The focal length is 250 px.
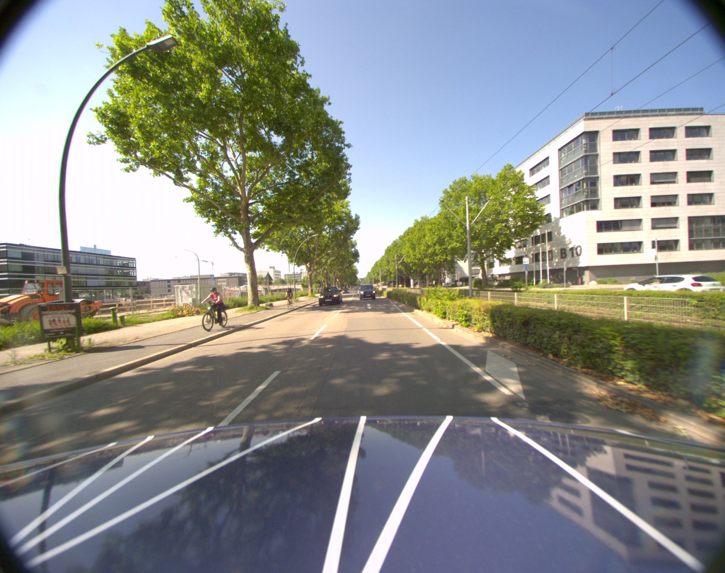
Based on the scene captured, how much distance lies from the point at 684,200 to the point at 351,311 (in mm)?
53656

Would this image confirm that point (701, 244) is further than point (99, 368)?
Yes

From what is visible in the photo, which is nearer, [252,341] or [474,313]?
[474,313]

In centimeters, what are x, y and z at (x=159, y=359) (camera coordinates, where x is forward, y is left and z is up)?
(665, 535, -182)

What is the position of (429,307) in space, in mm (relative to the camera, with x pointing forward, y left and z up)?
(13353, -3434, -977)

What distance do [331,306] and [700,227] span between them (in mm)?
56062

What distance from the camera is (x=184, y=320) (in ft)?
48.3

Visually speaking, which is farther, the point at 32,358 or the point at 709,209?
the point at 709,209

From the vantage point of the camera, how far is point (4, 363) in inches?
257

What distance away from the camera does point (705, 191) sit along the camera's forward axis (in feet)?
122

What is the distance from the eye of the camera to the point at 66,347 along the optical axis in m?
6.74

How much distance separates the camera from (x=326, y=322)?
40.8 feet

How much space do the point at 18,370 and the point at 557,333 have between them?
1146cm

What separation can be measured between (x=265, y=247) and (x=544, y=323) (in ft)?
145

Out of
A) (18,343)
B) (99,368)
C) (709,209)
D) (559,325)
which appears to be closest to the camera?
(559,325)

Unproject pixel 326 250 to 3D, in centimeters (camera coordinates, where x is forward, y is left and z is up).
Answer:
(4656, 683, 702)

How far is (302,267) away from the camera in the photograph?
44.8m

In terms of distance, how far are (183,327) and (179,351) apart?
5.16 m

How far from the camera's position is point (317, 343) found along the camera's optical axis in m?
7.89

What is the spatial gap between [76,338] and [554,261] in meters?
55.5

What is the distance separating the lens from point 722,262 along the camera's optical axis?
124 feet

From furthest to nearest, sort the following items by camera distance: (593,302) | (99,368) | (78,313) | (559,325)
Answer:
(593,302) → (78,313) → (99,368) → (559,325)

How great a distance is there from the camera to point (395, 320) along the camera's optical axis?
12177 mm
